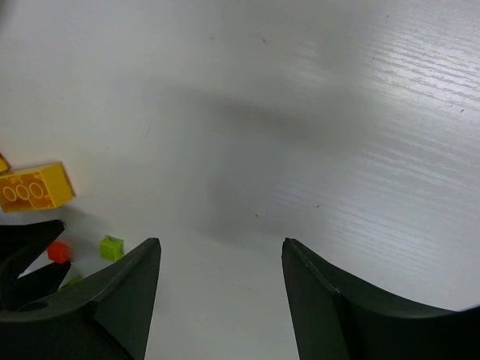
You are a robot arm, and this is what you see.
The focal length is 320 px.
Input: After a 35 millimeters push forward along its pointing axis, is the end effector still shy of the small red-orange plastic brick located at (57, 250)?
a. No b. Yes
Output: b
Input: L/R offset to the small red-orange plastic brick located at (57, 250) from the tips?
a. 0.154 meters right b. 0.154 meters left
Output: b
